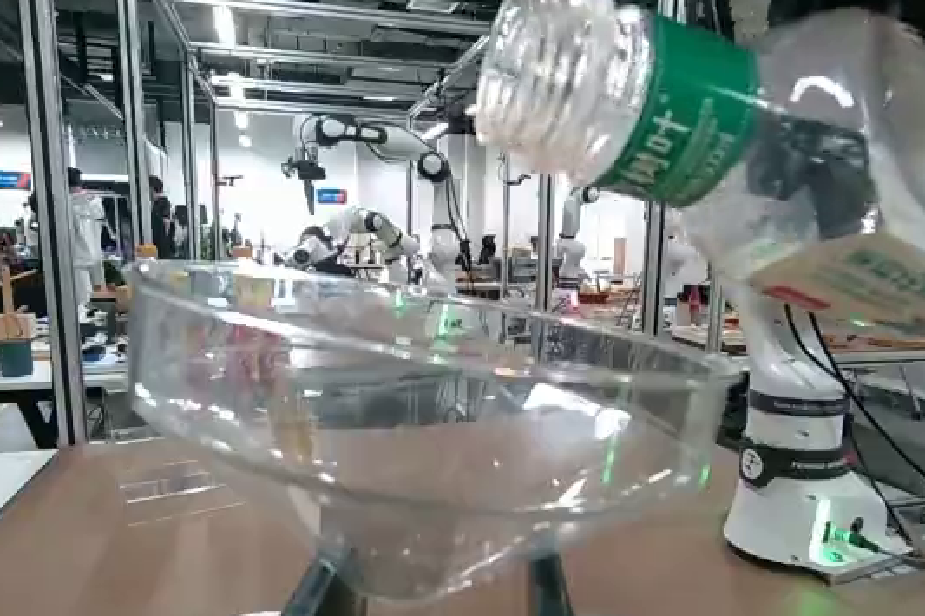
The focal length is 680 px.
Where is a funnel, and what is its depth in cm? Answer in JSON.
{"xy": [443, 436], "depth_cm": 10.7}
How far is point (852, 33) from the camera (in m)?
0.270
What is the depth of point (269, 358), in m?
0.109
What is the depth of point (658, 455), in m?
0.119
